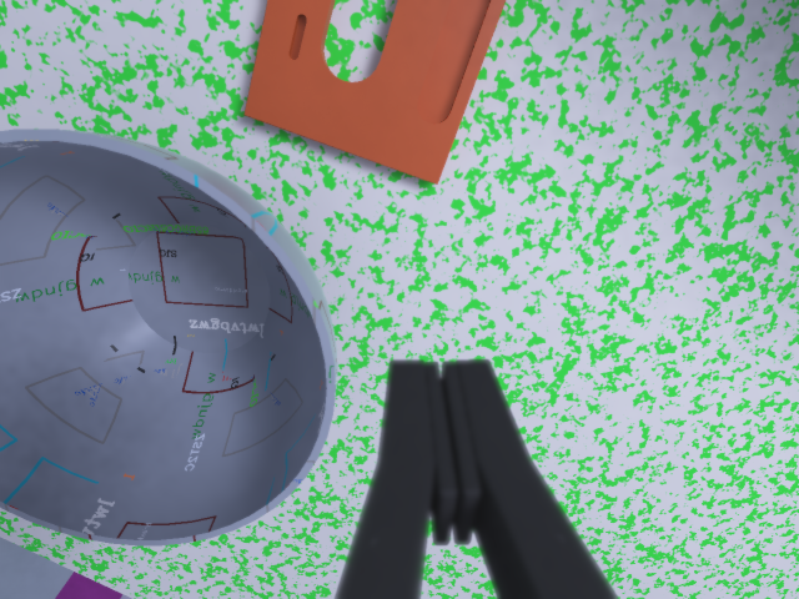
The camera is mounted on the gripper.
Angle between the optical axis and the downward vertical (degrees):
22
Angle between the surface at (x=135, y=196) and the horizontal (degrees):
51
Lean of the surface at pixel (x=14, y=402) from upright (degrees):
18
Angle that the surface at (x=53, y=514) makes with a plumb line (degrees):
3
